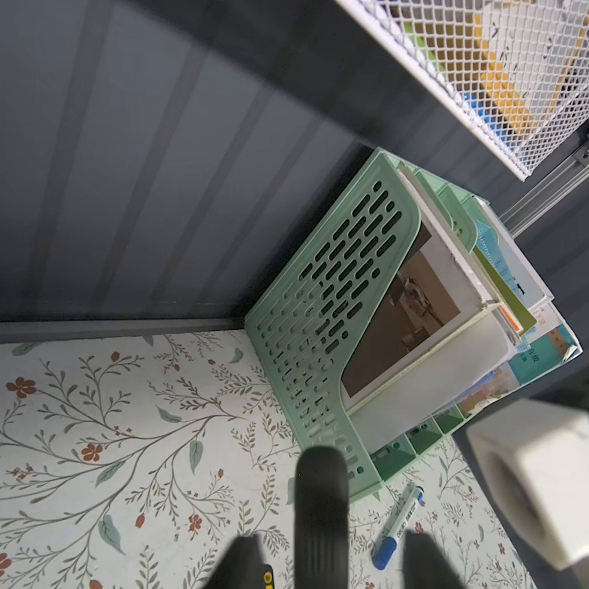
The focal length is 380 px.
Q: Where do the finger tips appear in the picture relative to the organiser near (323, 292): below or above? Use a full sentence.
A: The finger tips appear below the organiser near (323, 292) in the picture.
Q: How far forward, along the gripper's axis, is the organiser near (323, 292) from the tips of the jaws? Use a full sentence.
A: The approach-axis offset between the TCP and the organiser near (323, 292) is 33.2 cm.
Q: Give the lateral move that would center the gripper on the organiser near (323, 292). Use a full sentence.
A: To line the gripper up with the organiser near (323, 292), it needs to move 0.2 cm to the left.
